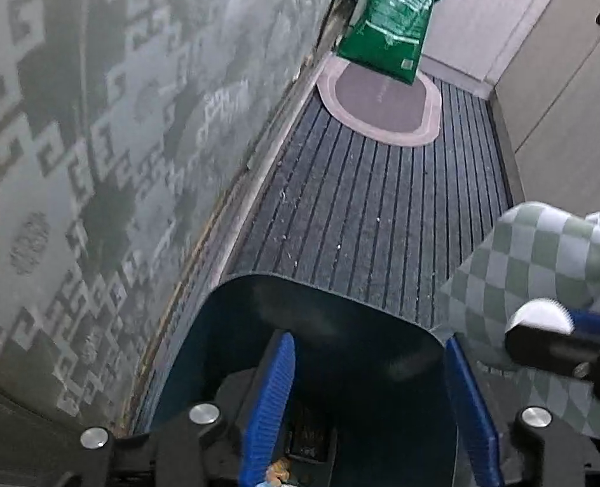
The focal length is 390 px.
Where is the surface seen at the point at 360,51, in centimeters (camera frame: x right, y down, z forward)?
(17.4, -61.2, 112.9)

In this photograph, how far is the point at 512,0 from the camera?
957 mm

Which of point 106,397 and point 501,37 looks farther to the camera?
point 501,37

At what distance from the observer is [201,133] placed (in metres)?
0.333

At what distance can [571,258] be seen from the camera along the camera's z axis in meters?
0.230

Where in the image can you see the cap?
(539,318)

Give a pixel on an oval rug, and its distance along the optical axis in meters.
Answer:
[379,107], 1.031 meters

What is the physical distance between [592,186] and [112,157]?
778 millimetres

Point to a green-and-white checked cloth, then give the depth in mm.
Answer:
(550, 253), 253 mm

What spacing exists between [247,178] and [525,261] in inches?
17.34

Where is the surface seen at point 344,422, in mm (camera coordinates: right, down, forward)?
(53, 242, 488)

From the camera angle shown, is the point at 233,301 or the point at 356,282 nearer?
the point at 233,301

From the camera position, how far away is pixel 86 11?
4.62 inches

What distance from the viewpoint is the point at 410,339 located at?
1.069ft

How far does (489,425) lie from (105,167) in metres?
0.208

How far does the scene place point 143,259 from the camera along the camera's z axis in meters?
0.303

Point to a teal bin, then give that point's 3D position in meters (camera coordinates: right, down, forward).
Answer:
(307,294), at (0.006, 0.042, 0.321)

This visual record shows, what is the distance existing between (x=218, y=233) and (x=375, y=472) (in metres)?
0.367

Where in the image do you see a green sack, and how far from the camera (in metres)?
(398,12), 1.031 metres

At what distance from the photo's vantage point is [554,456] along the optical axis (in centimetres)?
5.4

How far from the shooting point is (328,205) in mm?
772

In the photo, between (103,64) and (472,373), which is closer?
(472,373)
